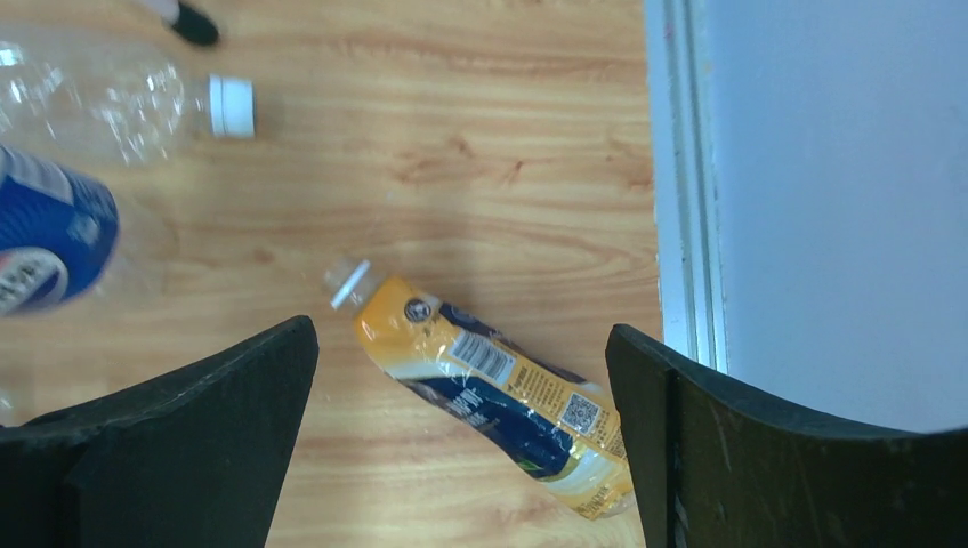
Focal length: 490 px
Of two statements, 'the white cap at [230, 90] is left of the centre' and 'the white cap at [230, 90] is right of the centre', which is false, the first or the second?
the second
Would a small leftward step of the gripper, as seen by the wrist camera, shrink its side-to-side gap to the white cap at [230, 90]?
yes
